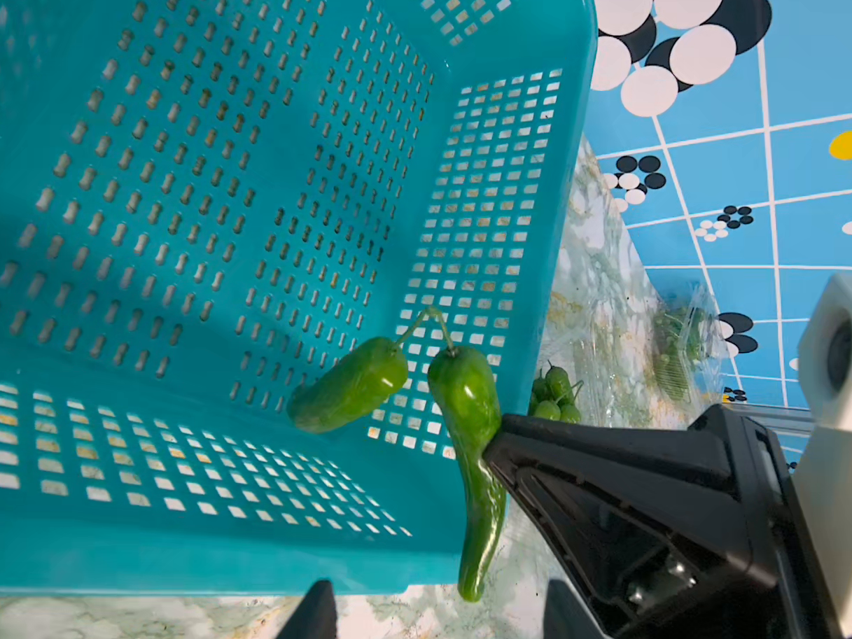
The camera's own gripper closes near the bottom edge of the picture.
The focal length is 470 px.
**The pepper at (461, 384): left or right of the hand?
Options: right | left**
right

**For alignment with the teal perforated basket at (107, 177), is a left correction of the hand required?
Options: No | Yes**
Yes

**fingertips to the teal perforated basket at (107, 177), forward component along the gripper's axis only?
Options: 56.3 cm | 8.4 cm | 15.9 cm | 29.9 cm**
15.9 cm

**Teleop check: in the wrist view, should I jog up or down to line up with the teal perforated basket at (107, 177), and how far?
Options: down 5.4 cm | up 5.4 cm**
up 5.4 cm

